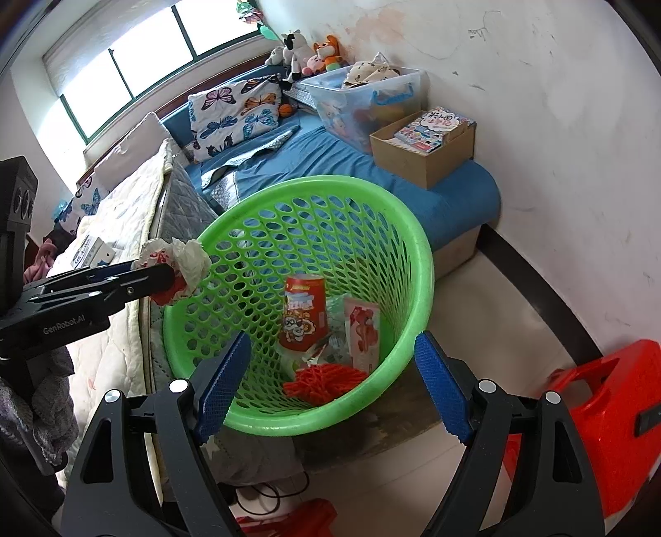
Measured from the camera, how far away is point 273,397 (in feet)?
0.884

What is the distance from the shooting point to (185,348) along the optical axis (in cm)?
20.7

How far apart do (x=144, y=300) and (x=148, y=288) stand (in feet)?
0.354

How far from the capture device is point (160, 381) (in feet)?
0.532

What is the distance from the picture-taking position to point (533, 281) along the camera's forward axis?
645 mm

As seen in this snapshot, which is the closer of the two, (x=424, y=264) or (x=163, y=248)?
(x=163, y=248)

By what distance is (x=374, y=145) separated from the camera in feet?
2.190

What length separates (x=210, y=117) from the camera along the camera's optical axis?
1.203m

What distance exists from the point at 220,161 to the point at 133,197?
877mm

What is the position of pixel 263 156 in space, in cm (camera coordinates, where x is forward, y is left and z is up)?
(98.8, 29.5, 47.0)

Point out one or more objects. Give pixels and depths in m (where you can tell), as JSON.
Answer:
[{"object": "red snack can", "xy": [304, 309], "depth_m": 0.346}, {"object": "red stool", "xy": [611, 405]}, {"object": "wrapper", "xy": [177, 264], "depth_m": 0.154}]

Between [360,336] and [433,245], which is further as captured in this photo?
[433,245]

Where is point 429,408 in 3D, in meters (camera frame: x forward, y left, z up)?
(0.313, -0.143, -0.209)

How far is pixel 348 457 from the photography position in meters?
0.297

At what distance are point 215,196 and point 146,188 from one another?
23.35 inches

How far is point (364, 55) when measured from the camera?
826 millimetres

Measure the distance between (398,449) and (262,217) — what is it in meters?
0.686
